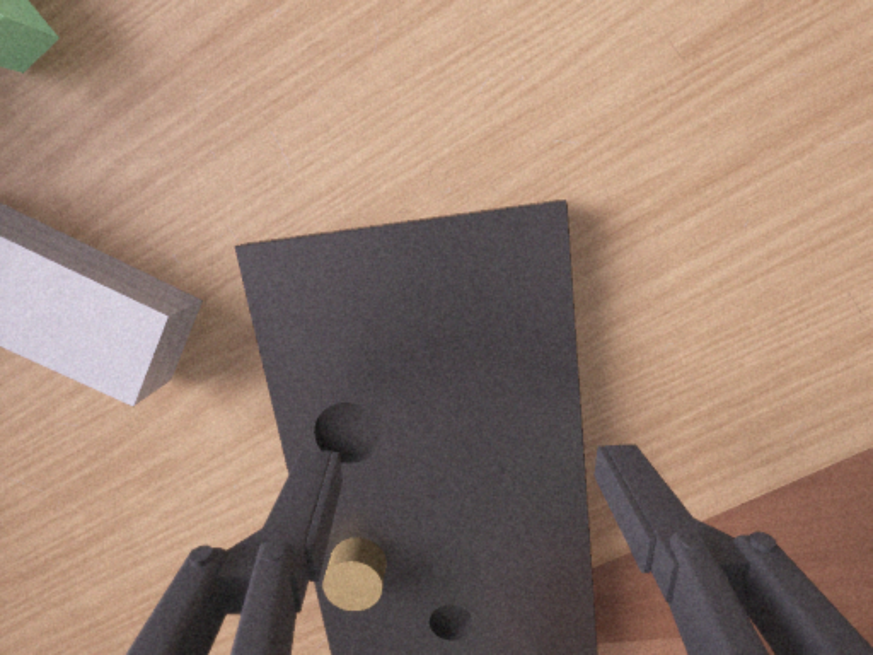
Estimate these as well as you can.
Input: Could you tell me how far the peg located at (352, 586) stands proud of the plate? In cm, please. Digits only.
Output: 1.3
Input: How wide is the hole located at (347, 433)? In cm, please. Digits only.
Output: 2.4
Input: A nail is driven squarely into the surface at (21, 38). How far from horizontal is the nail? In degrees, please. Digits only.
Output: 0
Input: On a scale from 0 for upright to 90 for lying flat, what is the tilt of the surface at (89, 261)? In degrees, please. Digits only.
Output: 0
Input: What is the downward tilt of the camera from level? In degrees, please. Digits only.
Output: 75
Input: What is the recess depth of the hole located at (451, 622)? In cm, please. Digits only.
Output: 0.6
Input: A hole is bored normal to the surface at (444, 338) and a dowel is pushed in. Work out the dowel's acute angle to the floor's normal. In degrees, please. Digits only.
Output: 0
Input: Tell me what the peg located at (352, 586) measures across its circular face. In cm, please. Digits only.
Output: 2.1
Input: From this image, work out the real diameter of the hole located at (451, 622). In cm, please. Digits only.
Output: 1.7
